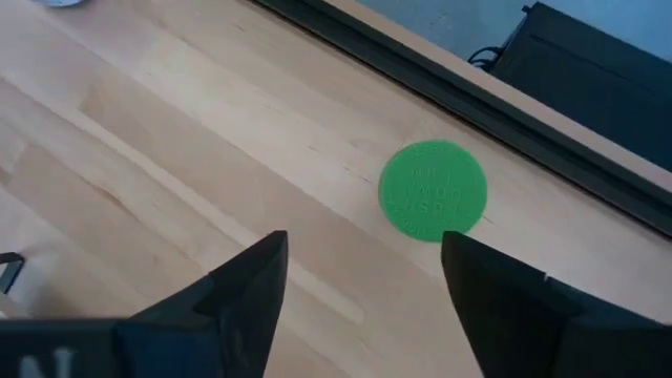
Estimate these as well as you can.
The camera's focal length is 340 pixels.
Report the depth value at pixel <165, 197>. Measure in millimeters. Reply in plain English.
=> Seen from the camera, pixel <165, 197> lies at a depth of 269 mm.
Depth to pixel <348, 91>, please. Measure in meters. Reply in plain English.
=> The range from the camera to pixel <348, 91> is 0.244 m.
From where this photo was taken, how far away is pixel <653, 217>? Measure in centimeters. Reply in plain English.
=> From the lens, pixel <653, 217> is about 20.3 cm away.
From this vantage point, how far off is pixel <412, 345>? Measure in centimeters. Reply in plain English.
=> Pixel <412, 345> has a depth from the camera of 23.7 cm.
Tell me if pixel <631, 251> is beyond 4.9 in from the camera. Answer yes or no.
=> yes
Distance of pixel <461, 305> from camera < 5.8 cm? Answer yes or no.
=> no
